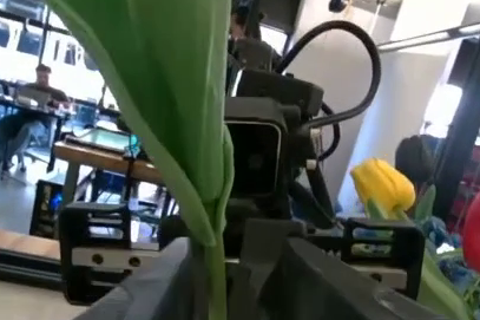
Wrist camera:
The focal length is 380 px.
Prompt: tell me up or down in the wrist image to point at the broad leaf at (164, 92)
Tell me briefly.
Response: Needs to go up.

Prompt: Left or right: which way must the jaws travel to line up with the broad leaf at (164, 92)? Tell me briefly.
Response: That's left.

